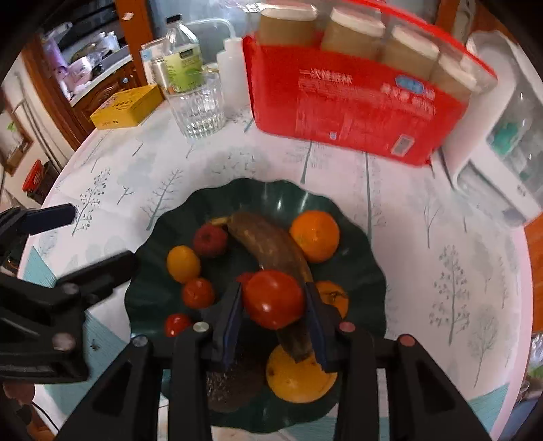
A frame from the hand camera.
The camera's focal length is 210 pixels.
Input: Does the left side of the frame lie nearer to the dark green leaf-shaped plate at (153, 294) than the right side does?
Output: Yes
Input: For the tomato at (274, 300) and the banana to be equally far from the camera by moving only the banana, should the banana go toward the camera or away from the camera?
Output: Toward the camera
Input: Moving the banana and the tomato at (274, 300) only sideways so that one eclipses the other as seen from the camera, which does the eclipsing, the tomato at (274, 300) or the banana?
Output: The tomato
